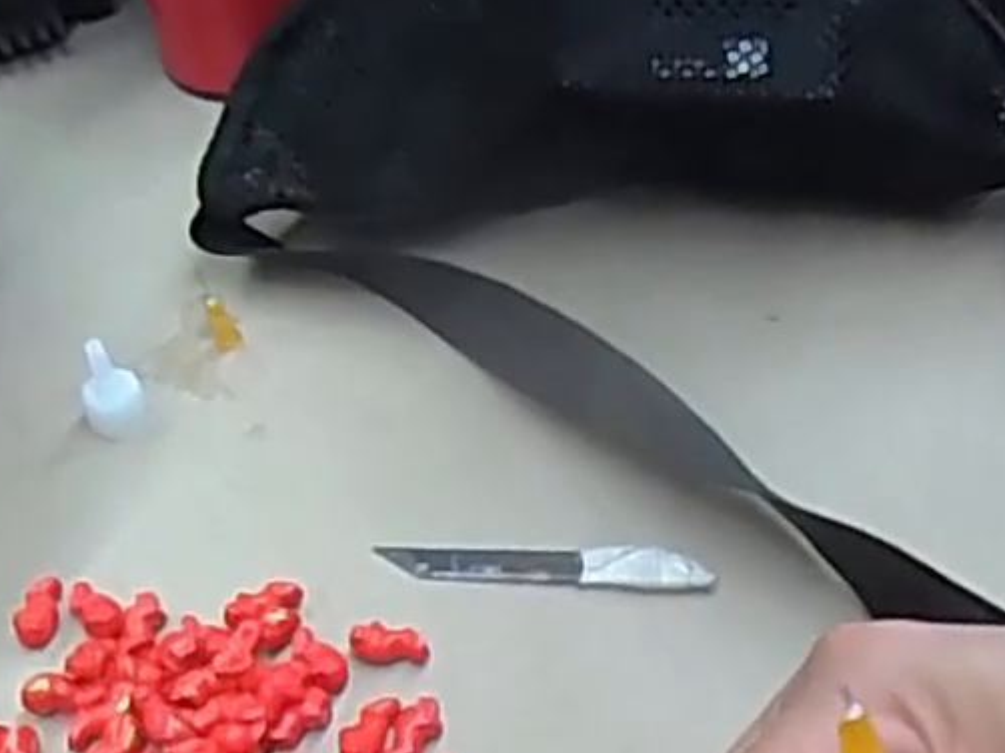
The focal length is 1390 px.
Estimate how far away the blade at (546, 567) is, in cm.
34.0
